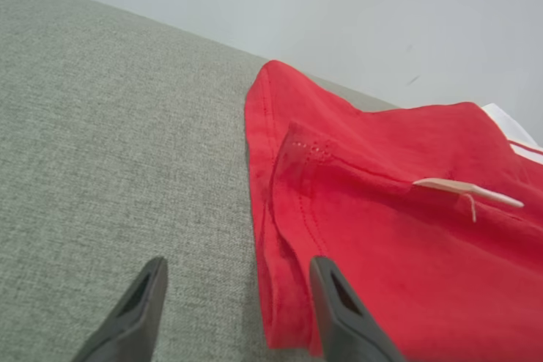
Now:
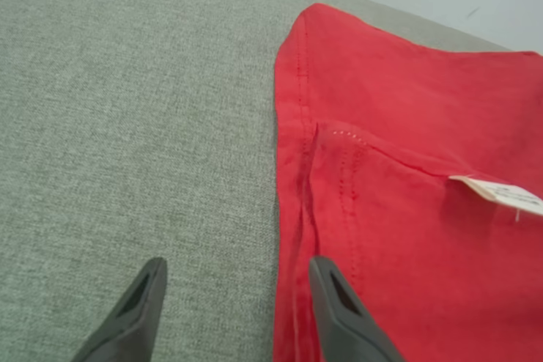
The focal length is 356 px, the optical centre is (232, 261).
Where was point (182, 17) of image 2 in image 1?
[63, 125]
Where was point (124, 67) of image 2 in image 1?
out of view
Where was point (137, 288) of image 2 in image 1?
on the gripper
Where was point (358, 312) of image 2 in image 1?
on the gripper
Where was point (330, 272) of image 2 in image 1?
on the gripper
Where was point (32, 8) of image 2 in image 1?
out of view
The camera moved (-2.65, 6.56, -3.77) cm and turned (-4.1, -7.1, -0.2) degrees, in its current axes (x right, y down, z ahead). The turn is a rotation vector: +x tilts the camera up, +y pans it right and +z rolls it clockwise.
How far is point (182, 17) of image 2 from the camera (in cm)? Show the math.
In image 1: (63, 125)
Lens distortion: too large to triangulate
Depth ≈ 19.4 cm
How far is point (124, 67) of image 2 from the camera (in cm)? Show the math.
In image 1: out of view, so can't triangulate
Depth ≈ 15.9 cm
